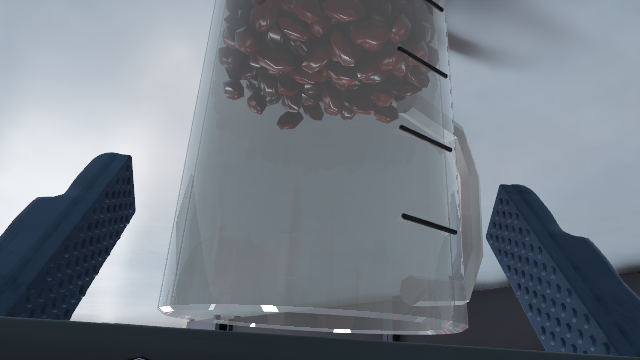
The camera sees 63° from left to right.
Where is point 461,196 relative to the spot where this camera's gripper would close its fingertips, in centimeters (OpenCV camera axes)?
(5.7, 0.1, 4.4)

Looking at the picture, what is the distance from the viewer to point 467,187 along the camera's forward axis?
208mm

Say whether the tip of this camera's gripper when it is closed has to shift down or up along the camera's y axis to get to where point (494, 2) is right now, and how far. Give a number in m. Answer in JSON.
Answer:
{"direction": "up", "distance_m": 0.067}

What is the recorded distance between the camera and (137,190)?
428 mm

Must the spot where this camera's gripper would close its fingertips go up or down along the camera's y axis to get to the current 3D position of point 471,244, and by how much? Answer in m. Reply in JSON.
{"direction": "down", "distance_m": 0.019}

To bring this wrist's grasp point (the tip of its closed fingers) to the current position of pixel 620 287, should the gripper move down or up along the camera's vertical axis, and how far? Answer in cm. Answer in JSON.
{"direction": "down", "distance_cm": 1.8}

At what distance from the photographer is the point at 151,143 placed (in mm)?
327

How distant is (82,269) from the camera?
12.6 centimetres

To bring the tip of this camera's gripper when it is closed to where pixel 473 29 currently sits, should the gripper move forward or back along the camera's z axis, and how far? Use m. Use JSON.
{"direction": "forward", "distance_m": 0.034}

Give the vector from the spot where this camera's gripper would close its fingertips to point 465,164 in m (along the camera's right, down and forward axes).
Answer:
(0.059, -0.012, 0.045)

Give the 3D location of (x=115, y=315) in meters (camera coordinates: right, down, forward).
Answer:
(-0.890, 0.590, 2.295)

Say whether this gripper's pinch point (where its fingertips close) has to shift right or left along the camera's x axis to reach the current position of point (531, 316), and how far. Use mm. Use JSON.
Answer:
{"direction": "right", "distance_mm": 55}

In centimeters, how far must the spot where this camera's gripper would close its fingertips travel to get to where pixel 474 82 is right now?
11.1

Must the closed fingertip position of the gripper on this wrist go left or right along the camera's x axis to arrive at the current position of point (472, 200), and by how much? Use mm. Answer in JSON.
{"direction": "right", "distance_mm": 61}

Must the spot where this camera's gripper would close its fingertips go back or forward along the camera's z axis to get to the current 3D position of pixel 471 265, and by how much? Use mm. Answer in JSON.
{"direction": "forward", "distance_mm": 32}

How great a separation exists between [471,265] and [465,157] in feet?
0.140

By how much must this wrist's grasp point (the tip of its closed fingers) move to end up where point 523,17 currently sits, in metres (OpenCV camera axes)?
(0.074, -0.064, 0.026)

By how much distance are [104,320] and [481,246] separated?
3.011 meters

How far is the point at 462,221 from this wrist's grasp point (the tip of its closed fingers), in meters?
0.070
